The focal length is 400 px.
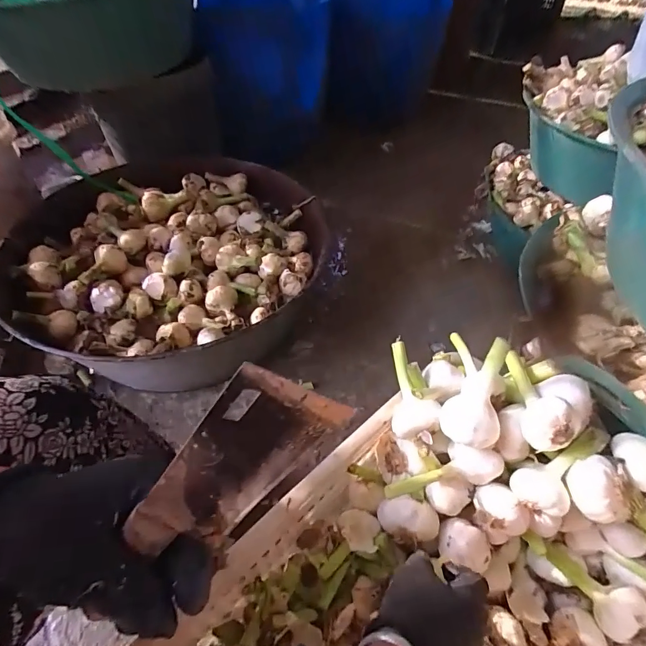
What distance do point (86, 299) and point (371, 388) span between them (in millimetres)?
586

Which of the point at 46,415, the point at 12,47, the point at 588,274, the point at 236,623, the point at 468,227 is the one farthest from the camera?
the point at 468,227

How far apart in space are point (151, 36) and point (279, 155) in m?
0.709

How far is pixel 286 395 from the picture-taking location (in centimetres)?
15.6

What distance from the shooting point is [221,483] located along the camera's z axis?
187mm

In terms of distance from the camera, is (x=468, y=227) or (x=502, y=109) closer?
(x=468, y=227)

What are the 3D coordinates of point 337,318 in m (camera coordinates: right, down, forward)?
(0.035, -0.010, 0.985)

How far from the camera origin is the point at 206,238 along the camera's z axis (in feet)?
2.827

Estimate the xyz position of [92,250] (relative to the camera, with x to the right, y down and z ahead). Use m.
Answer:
(-0.471, -0.149, 0.819)

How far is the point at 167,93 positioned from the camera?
0.849 meters

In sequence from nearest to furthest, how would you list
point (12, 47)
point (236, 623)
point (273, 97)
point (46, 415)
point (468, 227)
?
1. point (46, 415)
2. point (236, 623)
3. point (12, 47)
4. point (273, 97)
5. point (468, 227)

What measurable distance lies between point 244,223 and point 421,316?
0.465 metres

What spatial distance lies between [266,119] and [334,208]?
0.325 metres

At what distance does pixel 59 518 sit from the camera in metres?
0.206

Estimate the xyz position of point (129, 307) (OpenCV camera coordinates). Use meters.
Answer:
(-0.368, -0.029, 0.760)

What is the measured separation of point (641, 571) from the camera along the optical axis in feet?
1.425

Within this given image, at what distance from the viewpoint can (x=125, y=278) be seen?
839mm

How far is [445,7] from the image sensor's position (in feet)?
4.175

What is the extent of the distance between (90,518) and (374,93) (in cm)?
128.5

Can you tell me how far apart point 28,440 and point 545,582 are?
57.5 cm

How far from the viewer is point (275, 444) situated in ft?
0.558

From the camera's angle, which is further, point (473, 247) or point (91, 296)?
point (473, 247)

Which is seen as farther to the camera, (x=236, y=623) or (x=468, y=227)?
(x=468, y=227)
